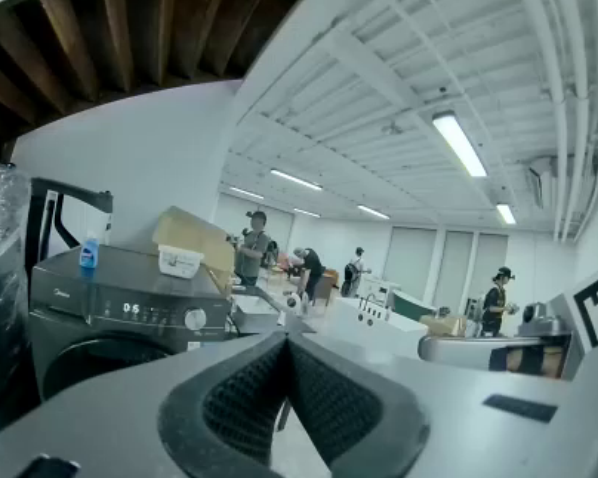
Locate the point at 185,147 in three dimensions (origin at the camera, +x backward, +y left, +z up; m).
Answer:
(-1.748, 1.005, 0.820)

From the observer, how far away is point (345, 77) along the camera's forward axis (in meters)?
1.772

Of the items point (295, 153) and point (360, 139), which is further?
point (295, 153)

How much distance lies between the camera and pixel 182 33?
39.36 inches

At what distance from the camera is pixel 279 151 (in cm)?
375.1

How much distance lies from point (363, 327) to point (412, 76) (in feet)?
10.300

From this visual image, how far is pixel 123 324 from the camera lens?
48.6 centimetres

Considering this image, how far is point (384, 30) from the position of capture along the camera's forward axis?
3.758ft

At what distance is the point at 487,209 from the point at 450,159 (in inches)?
93.48

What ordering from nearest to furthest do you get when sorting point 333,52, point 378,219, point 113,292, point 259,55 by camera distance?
1. point 113,292
2. point 333,52
3. point 259,55
4. point 378,219

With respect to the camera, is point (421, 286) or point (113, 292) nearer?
point (113, 292)

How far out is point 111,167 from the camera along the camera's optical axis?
4.539 ft

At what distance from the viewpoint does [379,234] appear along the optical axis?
5.432 meters

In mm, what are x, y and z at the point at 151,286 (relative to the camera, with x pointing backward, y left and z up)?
(-574, 431, -146)

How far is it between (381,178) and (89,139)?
4.090 metres

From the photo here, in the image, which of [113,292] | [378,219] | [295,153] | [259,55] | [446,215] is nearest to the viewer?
[113,292]

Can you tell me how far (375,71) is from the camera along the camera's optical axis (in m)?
1.378

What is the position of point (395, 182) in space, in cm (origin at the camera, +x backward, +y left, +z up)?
(-386.3, -178.0, 101.0)

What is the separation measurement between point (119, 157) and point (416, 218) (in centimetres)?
581.1

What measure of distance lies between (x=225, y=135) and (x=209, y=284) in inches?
71.90

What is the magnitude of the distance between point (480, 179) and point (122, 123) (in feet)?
13.857

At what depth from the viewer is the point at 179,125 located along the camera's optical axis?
1657 millimetres

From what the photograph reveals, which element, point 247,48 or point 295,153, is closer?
point 247,48
